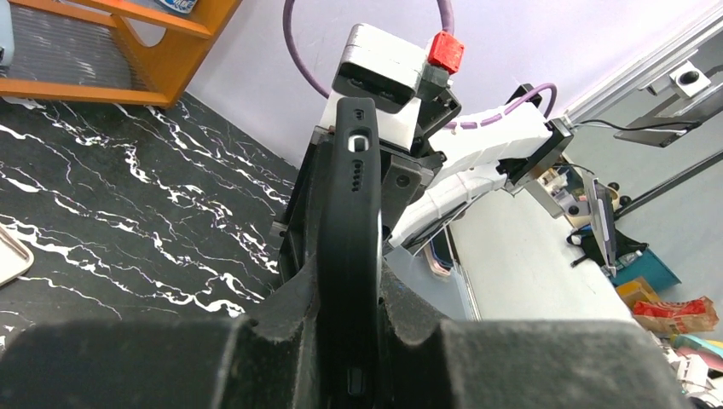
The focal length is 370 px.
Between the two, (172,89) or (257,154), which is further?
(257,154)

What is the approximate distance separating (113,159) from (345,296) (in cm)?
50.3

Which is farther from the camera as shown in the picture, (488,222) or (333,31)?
(488,222)

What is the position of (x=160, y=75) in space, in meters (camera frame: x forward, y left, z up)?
(0.578, 0.307, 0.210)

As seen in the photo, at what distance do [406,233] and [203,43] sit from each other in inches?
15.75

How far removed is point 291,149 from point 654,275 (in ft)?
8.61

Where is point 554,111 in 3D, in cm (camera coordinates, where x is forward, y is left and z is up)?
(73.8, -40.3, 19.5)

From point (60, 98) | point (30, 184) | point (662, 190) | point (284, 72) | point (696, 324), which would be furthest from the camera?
point (662, 190)

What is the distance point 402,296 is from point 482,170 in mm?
465

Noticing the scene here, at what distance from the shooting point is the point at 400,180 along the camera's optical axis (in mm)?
216

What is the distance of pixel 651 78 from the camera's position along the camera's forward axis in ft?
2.23

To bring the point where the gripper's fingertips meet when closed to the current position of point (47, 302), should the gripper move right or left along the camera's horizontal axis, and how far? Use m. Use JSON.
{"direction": "left", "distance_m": 0.277}

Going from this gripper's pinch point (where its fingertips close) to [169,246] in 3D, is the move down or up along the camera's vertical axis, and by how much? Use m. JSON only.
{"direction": "down", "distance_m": 0.030}

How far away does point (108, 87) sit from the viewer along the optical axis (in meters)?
0.52

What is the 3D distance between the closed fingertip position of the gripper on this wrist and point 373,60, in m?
0.10

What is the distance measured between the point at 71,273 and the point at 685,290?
9.789 ft

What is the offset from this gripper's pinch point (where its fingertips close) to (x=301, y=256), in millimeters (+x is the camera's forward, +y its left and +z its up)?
(85, 32, -13)

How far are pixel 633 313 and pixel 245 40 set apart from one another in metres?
2.59

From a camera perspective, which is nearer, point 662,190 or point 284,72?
point 284,72

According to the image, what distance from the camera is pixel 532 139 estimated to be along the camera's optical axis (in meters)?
0.44

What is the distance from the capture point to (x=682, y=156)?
2681 millimetres

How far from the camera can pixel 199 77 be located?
69.0 centimetres

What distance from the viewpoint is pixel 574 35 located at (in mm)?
652

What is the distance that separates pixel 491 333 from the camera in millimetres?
36

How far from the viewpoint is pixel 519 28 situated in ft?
2.11

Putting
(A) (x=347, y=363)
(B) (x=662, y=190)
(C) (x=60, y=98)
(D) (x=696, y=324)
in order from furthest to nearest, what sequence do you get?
(B) (x=662, y=190) > (D) (x=696, y=324) > (C) (x=60, y=98) > (A) (x=347, y=363)

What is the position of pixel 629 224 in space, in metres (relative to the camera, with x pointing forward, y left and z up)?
(2.690, -2.029, -0.122)
